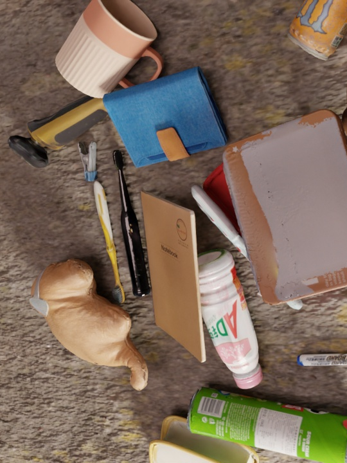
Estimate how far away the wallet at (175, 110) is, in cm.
74.3
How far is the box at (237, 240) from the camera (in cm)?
74.1
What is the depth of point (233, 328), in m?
0.781
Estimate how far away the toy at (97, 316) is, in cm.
88.0
